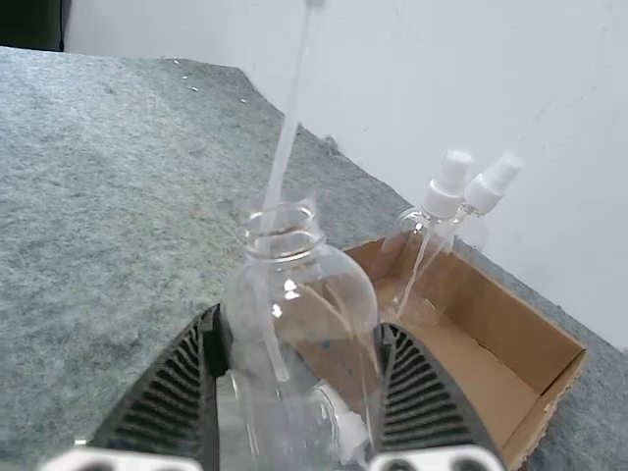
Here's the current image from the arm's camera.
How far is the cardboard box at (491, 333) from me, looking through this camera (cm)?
I'd estimate 35 cm.

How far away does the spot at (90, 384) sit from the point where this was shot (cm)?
About 23 cm.

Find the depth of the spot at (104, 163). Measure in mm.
Close to 403 mm.

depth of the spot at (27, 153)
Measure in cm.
I'd estimate 38 cm.

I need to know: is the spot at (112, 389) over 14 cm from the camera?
yes

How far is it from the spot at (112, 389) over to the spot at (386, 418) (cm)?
About 20 cm, straight-line.

